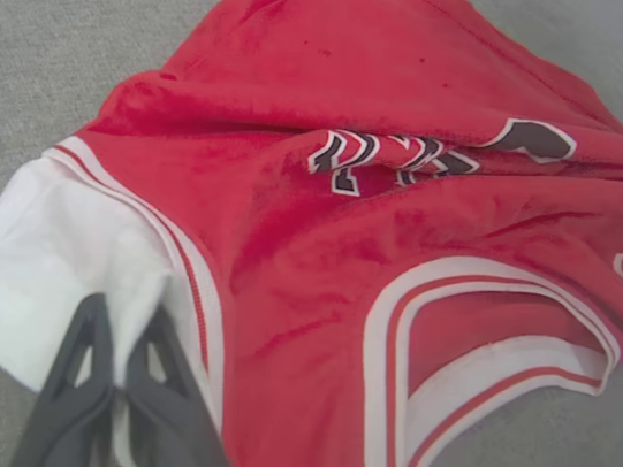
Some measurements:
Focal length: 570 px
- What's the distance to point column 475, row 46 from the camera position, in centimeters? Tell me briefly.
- 37.4cm, roughly.
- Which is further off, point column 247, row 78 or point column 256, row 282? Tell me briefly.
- Point column 247, row 78 sits farther back.
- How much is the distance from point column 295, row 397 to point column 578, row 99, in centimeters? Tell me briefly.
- Roughly 28.4cm.
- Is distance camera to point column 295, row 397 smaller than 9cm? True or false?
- False.
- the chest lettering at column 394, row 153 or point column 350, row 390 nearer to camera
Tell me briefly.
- It's point column 350, row 390.
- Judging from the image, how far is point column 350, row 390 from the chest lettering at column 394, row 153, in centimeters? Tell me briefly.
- ~10.1cm
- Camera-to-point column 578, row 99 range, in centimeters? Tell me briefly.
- The depth is 38.8cm.
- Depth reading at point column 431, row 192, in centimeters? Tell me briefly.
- Looks like 25.7cm.
